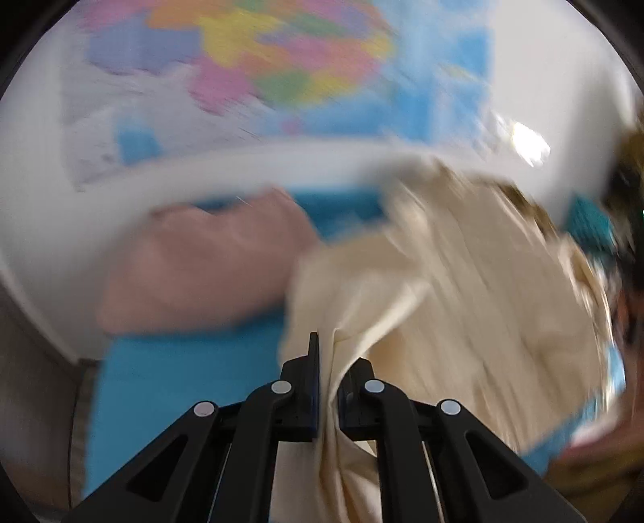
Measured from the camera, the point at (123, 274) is 27.9 cm away.
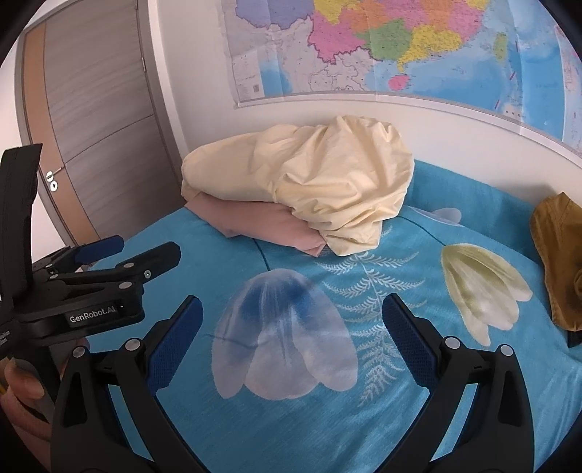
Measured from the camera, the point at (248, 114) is 59.2 cm away.
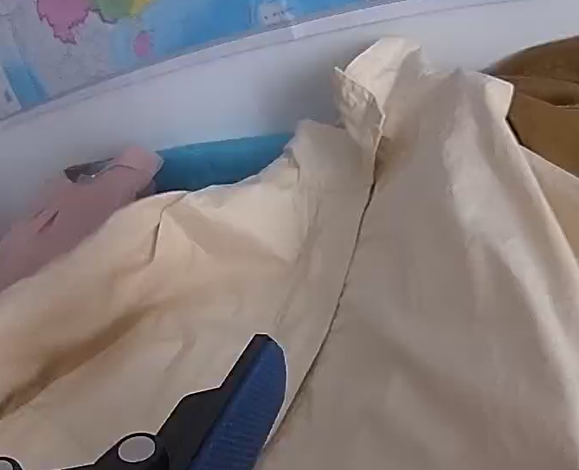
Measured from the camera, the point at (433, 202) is 28.6 cm away.
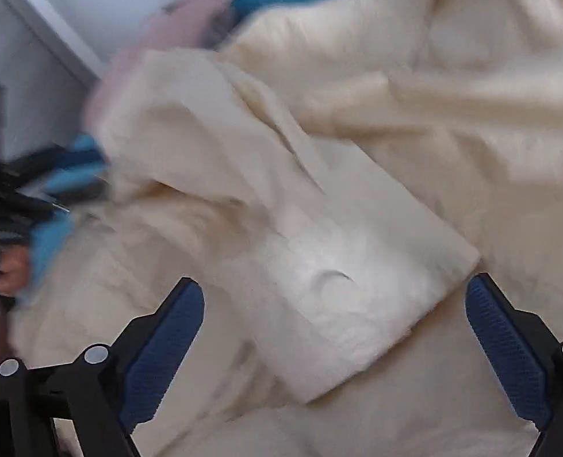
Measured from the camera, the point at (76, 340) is 25.7 cm away.
